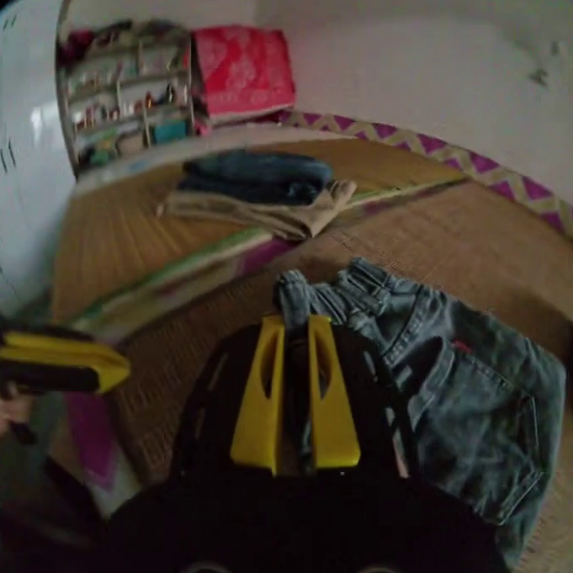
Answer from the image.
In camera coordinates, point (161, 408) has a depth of 26.9cm.
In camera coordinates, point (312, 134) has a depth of 195.0cm.
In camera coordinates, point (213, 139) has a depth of 190.2cm.
